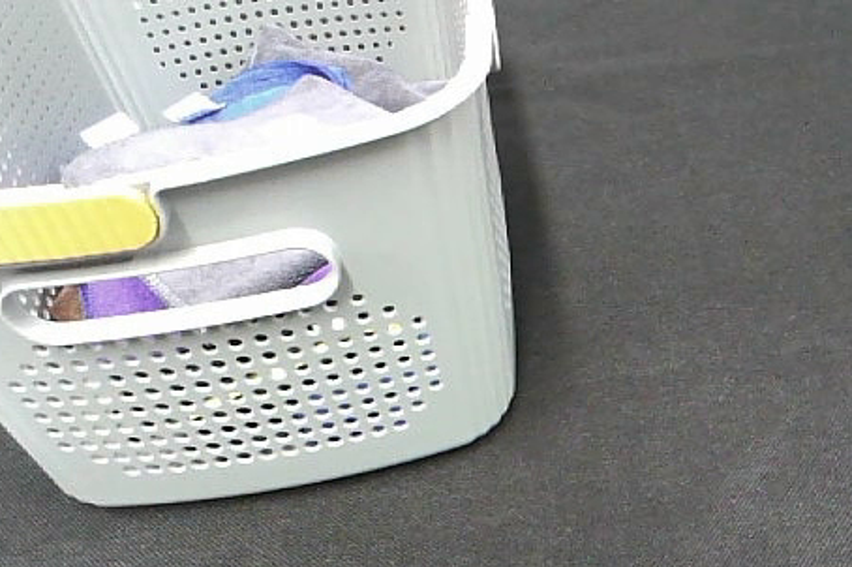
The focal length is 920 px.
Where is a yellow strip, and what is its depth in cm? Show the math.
Pixel: (51, 228)
Endpoints: (54, 197), (59, 259)
Size in pixels = sqrt((59 - 54)^2 + (259 - 197)^2) = 62 px
Physical size ≈ 2.0 cm
Distance = focal length * physical size / size in pixels = 920 * 2.0 / 62 = 29.7 cm
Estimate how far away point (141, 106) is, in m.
0.58
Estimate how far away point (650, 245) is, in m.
0.53
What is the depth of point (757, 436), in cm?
43.3
